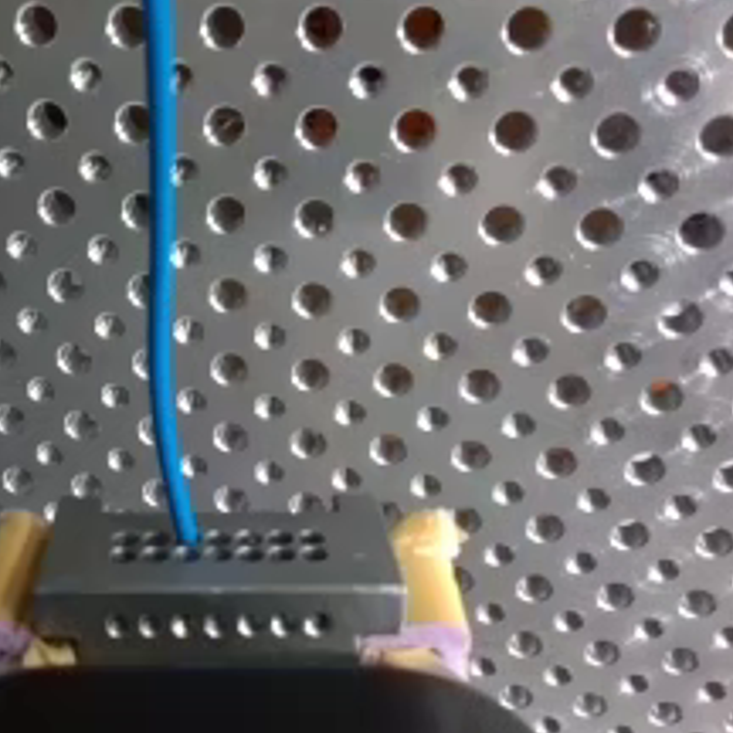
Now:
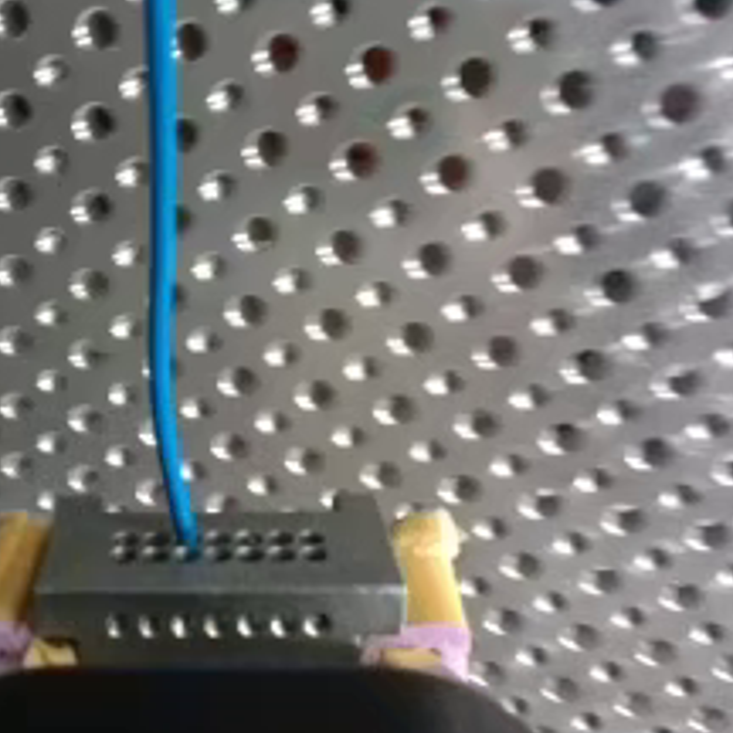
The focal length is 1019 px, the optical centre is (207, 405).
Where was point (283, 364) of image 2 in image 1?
[352, 351]
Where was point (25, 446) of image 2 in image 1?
[90, 464]
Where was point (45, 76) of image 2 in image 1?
[79, 79]
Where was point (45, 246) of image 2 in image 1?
[94, 255]
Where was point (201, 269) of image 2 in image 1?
[258, 261]
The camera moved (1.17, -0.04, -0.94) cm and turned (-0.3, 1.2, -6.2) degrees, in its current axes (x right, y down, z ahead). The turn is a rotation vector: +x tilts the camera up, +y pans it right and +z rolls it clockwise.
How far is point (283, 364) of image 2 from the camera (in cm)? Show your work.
Match in image 1: (352, 351)
Lens distortion: small
Corrected for the turn = (352, 351) rotated by (0.3, -1.2, 6.2) degrees = (336, 361)
Parallax in x = 336 - 283 = 53 px
Pixels from centre = 336 - 207 = 129 px
Depth = (focal length * move right - pixels from centre * move ahead) / parallax = (1019 * 1.17 - 129 * (-0.94)) / 53 = (1192.23 - (-121.26)) / 53 = 1313.49 / 53 = 24.8 cm
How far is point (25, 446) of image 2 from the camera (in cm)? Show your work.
Match in image 1: (90, 464)
Lens distortion: small
Corrected for the turn = (90, 464) rotated by (0.3, -1.2, 6.2) degrees = (63, 445)
Parallax in x = 63 - 25 = 38 px
Pixels from centre = 63 - 207 = -144 px
Depth = (focal length * move right - pixels from centre * move ahead) / parallax = (1019 * 1.17 - (-144) * (-0.94)) / 38 = (1192.23 - 135.36) / 38 = 1056.87 / 38 = 27.8 cm
